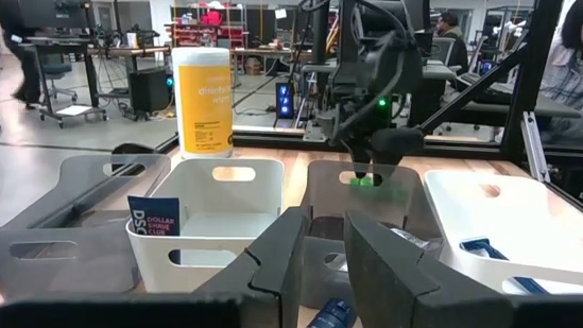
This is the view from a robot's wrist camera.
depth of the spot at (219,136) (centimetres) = 64.9
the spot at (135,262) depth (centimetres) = 34.0
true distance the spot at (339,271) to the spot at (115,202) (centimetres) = 34.7
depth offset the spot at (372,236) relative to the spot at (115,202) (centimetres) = -40.3
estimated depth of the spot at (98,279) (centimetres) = 33.3
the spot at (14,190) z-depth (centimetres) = 219.3
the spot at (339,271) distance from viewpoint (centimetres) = 30.6
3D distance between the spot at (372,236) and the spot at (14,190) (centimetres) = 277.8
